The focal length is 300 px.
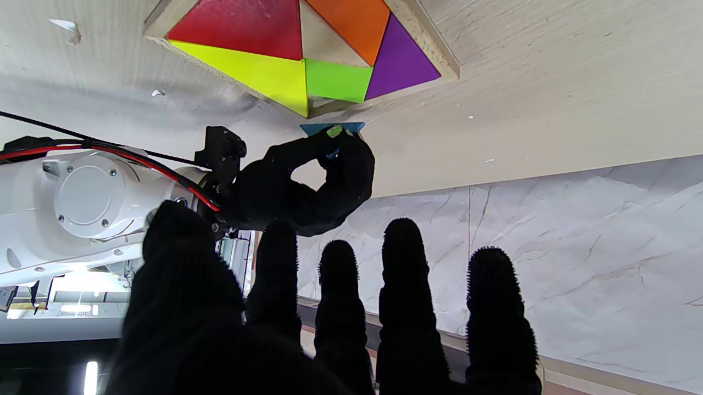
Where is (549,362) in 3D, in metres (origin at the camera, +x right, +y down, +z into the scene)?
(0.305, 0.233, 0.439)

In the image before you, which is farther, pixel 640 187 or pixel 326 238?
pixel 326 238

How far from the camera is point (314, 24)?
0.587ft

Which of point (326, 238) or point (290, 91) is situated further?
point (326, 238)

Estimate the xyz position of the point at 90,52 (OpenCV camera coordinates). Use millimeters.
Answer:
(-214, -129, 249)

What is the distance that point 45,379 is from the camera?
3926 millimetres

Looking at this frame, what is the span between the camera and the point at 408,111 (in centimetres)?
29.5

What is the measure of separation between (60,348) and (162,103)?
565.7 centimetres

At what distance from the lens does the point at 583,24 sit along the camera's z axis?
0.573 feet

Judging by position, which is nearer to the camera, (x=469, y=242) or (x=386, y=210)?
(x=469, y=242)

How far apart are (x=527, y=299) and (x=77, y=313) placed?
18.174ft

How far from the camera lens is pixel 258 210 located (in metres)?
0.258

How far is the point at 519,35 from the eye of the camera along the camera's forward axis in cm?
18.9

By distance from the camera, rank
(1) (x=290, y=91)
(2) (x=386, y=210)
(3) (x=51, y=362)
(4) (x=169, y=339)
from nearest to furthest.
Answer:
(4) (x=169, y=339) < (1) (x=290, y=91) < (2) (x=386, y=210) < (3) (x=51, y=362)

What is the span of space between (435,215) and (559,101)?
39.4 centimetres

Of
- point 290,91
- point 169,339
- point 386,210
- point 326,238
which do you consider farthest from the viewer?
point 326,238

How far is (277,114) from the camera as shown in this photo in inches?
13.04

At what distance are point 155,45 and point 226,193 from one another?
0.424ft

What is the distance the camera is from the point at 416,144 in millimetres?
372

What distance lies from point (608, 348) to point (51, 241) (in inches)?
25.41

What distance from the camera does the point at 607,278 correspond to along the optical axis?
0.412 meters

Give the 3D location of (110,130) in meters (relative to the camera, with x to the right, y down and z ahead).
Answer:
(-0.337, -0.107, 0.431)

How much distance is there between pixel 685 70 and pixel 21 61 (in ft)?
1.767
